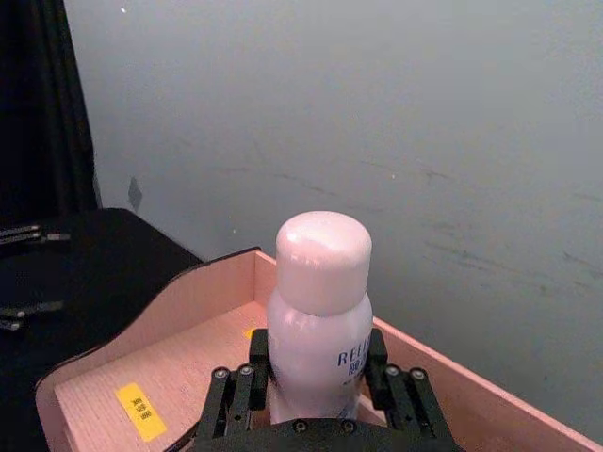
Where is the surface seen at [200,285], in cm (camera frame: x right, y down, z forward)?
(-8.3, 5.0, 31.1)

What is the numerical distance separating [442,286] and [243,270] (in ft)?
0.58

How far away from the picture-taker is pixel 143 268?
0.57 m

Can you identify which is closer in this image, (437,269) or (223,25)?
(437,269)

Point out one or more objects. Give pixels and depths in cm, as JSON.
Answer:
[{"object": "bottle", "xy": [319, 302], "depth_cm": 12.2}]

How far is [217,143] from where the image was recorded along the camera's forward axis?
508 millimetres

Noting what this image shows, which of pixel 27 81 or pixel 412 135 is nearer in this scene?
pixel 412 135

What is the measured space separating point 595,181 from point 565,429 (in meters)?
0.15

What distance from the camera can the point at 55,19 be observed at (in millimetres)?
758

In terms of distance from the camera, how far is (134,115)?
67.0cm

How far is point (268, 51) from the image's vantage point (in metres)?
0.40

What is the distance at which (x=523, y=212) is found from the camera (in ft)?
0.86

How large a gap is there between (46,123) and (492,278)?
90.5 centimetres

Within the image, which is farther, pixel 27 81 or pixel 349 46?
pixel 27 81

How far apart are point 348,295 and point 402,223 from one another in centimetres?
22.6

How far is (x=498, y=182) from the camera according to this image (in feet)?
0.88

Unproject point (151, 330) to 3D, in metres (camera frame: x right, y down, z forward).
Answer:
(-0.117, 0.083, 0.292)

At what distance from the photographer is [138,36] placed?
0.59m
